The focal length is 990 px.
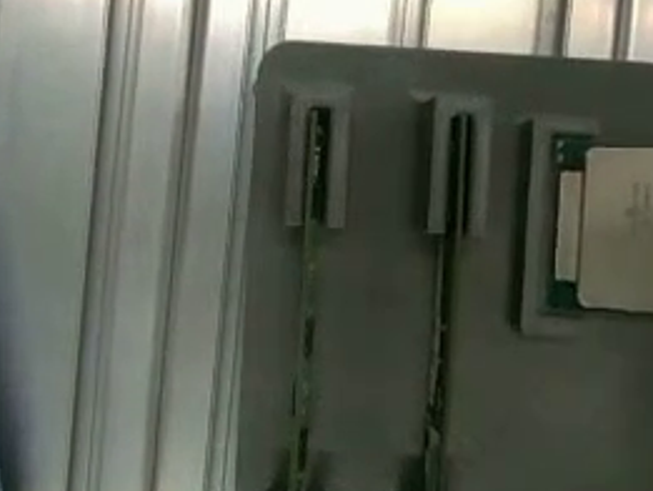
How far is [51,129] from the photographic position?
27.3cm

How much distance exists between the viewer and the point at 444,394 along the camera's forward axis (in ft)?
0.897

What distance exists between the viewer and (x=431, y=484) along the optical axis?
0.273 metres

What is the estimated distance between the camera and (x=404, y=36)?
0.914 feet

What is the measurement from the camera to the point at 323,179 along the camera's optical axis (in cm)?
25.1

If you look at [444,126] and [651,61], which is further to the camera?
[651,61]

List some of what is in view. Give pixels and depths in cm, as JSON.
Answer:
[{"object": "silver processor chip", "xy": [649, 231], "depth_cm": 26.3}, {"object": "grey tray", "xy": [611, 462], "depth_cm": 28.0}]

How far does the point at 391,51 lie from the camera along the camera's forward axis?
0.271 metres

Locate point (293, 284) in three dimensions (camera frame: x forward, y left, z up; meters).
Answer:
(0.274, 0.009, -0.011)

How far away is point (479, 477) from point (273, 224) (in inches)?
3.57

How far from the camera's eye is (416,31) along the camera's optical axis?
279 millimetres

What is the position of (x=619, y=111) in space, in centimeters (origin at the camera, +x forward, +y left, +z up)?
(27.5, -8.1, 3.7)

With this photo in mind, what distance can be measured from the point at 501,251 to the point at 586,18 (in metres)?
0.071

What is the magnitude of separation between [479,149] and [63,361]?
0.424ft

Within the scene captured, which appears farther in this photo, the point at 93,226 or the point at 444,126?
the point at 93,226

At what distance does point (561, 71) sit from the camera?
0.274 meters

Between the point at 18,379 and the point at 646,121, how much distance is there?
0.623 ft
